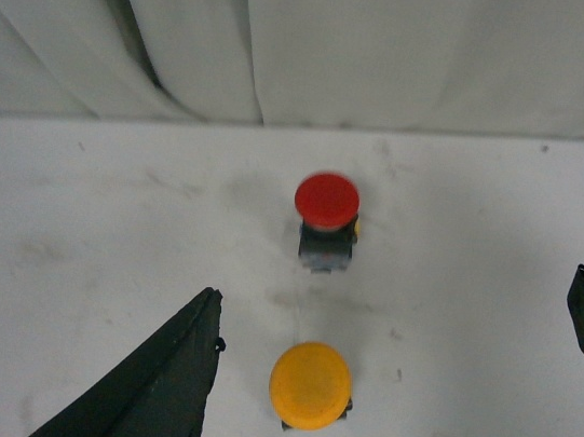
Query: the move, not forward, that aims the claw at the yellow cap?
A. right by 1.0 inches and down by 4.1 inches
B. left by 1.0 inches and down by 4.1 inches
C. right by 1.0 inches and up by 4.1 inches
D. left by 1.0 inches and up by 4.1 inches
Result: B
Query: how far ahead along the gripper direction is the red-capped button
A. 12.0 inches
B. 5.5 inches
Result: B
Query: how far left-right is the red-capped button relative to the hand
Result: left by 0.8 inches
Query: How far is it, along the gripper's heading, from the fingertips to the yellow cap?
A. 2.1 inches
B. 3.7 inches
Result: A
